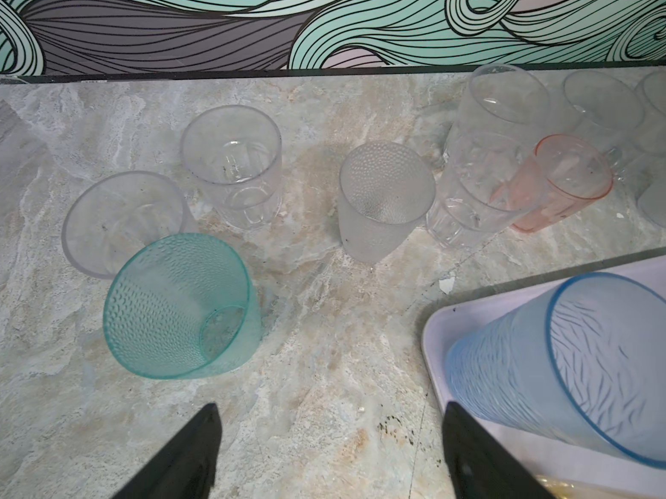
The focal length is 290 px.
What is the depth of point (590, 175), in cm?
28.7
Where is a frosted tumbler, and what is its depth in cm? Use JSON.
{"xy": [600, 323], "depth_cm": 17.3}
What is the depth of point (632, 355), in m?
0.164
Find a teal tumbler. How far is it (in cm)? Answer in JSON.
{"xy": [202, 314], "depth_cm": 26.6}
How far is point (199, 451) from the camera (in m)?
0.077
